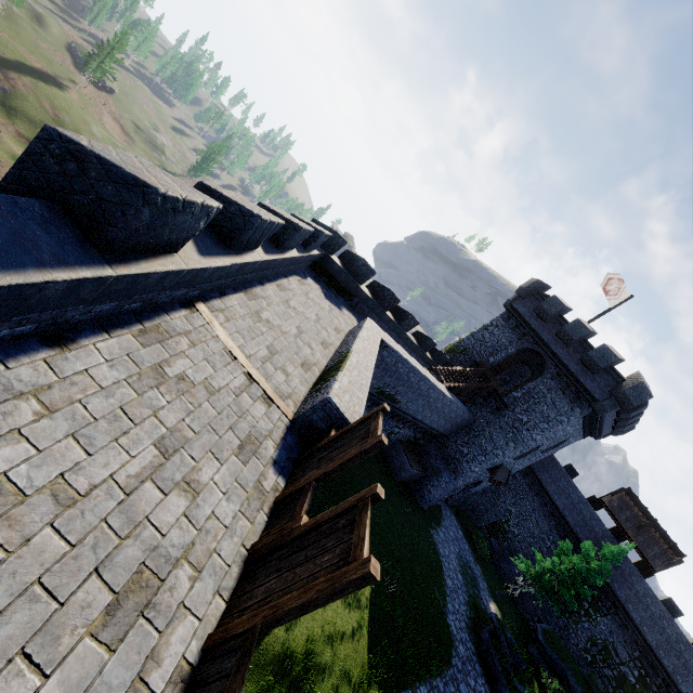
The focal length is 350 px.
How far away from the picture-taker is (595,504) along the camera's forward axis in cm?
3262

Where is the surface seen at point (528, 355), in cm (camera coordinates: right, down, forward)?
(1461, 74, 2775)

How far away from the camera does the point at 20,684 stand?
2.30 m

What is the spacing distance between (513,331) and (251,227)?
26672mm

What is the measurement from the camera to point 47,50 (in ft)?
214

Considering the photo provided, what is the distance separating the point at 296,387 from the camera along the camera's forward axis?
7.98 m

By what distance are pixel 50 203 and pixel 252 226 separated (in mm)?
3225

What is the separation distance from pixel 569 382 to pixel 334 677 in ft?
73.2

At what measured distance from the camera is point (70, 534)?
298 cm

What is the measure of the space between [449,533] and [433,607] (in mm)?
9901

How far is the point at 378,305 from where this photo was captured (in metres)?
19.1

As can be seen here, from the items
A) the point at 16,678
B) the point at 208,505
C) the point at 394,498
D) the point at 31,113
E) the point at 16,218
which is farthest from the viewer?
the point at 31,113

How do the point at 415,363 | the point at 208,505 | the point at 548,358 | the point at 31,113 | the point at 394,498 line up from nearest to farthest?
the point at 208,505
the point at 415,363
the point at 394,498
the point at 548,358
the point at 31,113

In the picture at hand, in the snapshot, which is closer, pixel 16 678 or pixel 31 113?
pixel 16 678

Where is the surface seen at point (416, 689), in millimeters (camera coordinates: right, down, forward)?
(2779, 13638, 13789)

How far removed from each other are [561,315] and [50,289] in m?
30.0

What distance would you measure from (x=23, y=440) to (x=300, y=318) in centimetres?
800

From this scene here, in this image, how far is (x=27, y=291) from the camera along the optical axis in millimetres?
2928

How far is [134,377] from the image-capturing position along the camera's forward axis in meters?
4.48

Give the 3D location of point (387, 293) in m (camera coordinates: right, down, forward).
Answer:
(2.23, -2.88, 19.03)

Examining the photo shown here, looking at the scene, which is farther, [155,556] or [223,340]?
[223,340]

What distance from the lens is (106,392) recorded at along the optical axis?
13.2ft

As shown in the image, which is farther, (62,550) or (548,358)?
(548,358)
